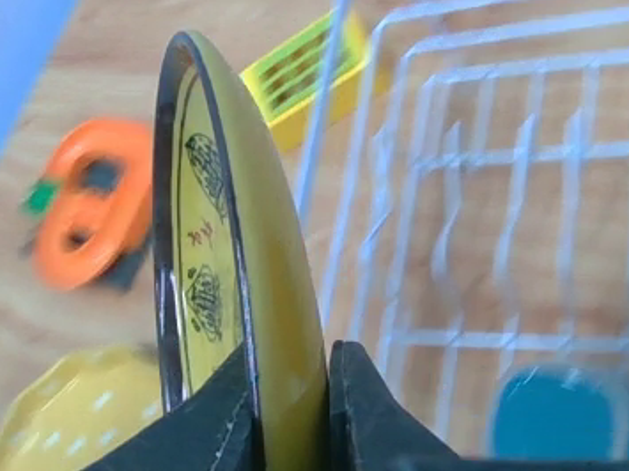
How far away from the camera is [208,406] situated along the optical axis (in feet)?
0.33

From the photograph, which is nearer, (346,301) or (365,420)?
(365,420)

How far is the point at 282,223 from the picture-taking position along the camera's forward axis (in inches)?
4.46

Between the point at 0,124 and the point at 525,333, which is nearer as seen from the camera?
the point at 525,333

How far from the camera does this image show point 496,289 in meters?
0.44

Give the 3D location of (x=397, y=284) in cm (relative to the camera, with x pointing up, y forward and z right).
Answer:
(-3.0, 46.5, 5.1)

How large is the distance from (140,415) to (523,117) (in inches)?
12.27

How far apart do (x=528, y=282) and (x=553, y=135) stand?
9.5 centimetres

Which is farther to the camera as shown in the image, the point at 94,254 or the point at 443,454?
the point at 94,254

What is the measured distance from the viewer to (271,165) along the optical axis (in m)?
0.12

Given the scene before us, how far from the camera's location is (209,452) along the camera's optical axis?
8.6 cm

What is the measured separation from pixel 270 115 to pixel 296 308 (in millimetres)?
435

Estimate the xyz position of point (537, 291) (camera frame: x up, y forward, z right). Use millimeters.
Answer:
(-32, 423, 126)

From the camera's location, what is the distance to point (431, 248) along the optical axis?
46.8cm

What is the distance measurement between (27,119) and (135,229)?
0.792 ft

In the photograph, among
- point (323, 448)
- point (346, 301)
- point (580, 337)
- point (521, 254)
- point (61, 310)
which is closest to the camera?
point (323, 448)

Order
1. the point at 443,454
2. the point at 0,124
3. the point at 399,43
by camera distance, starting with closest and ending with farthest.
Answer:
the point at 443,454, the point at 399,43, the point at 0,124

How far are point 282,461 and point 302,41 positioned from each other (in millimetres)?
480

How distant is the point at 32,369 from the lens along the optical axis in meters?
0.60

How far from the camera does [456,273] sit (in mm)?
453

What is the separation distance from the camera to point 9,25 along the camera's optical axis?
0.76 meters

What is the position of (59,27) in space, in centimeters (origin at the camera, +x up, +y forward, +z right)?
(21.8, 80.9, -26.7)

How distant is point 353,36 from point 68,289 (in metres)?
0.30
